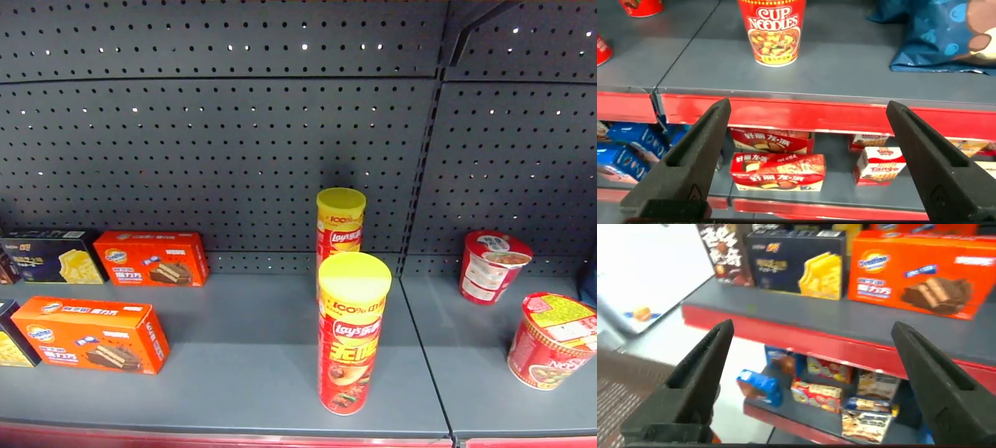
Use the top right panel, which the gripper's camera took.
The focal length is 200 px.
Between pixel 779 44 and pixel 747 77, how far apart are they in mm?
64

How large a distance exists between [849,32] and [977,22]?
18.0 centimetres

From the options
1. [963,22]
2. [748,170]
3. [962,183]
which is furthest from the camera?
[748,170]

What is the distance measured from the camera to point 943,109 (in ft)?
0.854

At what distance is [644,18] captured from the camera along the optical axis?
0.387m

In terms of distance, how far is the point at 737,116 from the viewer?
0.273 metres

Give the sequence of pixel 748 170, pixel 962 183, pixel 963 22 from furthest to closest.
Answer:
pixel 748 170
pixel 963 22
pixel 962 183

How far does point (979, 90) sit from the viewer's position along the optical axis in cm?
27.2

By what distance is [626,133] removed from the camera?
1.835 feet

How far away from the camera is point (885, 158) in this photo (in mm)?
515

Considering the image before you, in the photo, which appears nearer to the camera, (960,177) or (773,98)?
(960,177)

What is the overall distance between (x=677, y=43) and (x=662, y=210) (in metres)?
0.344

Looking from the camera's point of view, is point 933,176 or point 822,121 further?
point 822,121

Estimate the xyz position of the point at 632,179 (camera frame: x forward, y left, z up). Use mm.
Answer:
(570, 459, -190)

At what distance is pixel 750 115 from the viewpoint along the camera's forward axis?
27.2cm

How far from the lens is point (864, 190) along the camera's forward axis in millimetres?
595

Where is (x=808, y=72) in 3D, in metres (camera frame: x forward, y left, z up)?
(0.295, -0.017, 0.055)

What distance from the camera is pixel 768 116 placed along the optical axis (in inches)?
10.71

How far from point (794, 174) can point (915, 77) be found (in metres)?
0.358

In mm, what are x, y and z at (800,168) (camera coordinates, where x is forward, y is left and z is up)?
(524, -10, -146)

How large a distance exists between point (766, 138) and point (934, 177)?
554 mm

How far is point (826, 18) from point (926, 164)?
0.387 metres

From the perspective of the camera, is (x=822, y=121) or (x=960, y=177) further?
(x=822, y=121)
